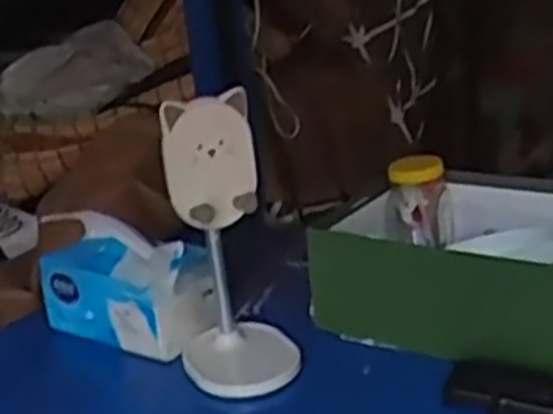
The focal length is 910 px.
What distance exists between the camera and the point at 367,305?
2.863ft

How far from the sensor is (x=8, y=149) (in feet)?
4.74

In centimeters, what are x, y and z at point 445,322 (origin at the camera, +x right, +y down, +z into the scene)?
(15.9, 10.8, 84.0)

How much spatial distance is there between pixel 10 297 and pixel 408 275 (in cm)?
56.7

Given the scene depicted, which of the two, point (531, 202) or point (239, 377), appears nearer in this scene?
point (239, 377)

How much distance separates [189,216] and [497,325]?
29.5cm

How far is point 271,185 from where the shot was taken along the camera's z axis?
1.38 m

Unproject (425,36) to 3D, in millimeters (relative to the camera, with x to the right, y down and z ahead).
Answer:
(344, -392, 2088)

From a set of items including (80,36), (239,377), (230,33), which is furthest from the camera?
(80,36)

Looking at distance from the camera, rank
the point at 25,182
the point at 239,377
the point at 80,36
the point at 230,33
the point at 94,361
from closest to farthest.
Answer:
1. the point at 239,377
2. the point at 94,361
3. the point at 230,33
4. the point at 25,182
5. the point at 80,36

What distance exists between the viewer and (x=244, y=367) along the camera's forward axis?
81.7 centimetres

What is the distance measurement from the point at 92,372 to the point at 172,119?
283mm

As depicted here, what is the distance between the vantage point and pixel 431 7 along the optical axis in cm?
205.0

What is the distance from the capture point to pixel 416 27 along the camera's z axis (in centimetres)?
198.8

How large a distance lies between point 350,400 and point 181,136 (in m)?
0.27

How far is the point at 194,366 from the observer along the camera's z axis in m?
0.84

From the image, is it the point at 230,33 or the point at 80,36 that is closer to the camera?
the point at 230,33

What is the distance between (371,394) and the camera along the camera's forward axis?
0.77 metres

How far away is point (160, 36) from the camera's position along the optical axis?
5.671 feet

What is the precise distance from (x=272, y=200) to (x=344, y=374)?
568mm

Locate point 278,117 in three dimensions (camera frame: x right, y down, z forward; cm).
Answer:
(0.4, -13.9, 141.9)

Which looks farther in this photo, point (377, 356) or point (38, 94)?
point (38, 94)

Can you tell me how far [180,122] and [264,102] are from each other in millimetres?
635
